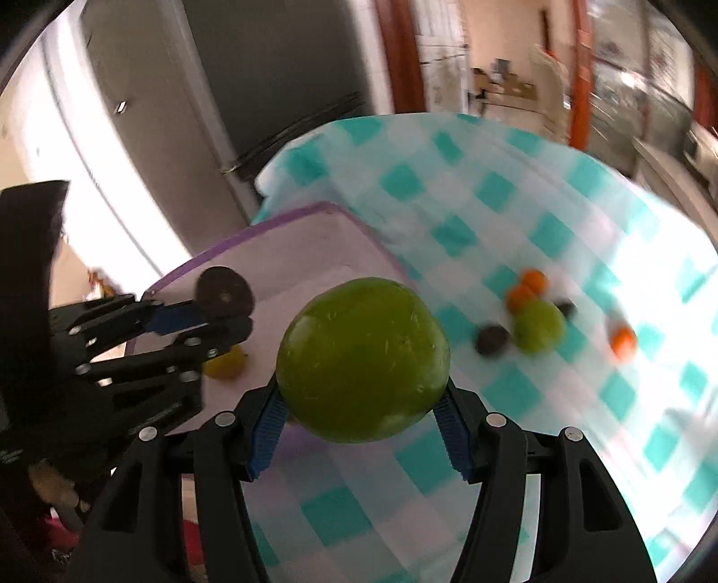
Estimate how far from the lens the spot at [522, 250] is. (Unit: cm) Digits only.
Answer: 35.4
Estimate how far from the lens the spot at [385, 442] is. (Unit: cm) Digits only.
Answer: 25.1
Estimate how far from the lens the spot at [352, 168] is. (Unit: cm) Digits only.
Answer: 34.6
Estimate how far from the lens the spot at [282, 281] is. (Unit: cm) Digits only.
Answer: 39.9
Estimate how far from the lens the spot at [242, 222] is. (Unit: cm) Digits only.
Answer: 68.6
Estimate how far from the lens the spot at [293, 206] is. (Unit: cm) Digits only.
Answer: 35.6
